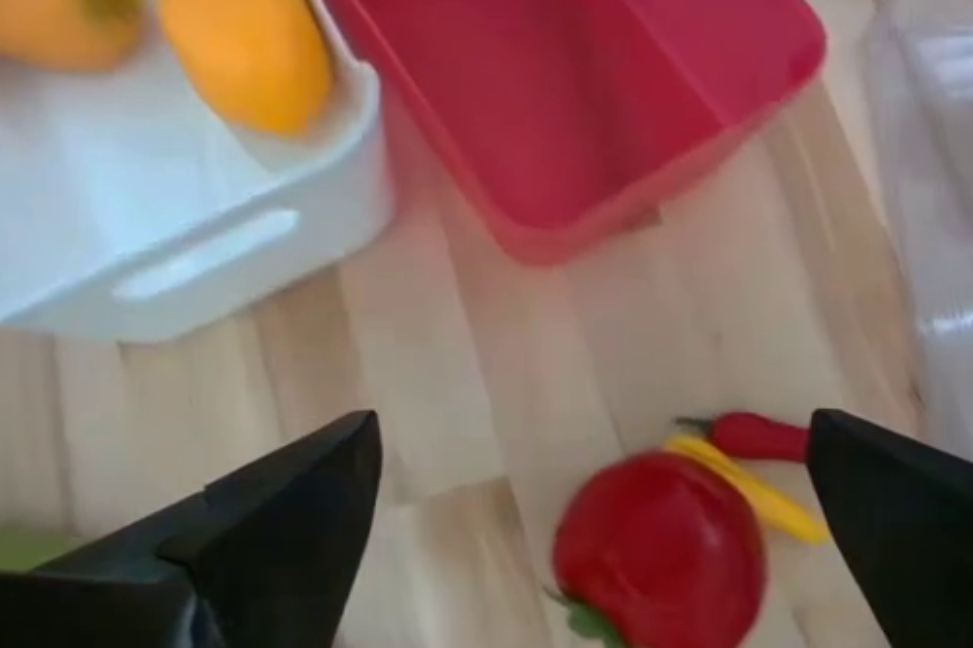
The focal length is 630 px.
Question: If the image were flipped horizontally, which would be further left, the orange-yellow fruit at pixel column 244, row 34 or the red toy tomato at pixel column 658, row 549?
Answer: the red toy tomato

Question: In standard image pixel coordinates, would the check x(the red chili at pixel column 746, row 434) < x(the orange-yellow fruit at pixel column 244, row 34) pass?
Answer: no

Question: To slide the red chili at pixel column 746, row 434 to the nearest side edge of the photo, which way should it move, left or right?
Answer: right

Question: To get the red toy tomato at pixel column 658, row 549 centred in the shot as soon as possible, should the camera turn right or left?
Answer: right

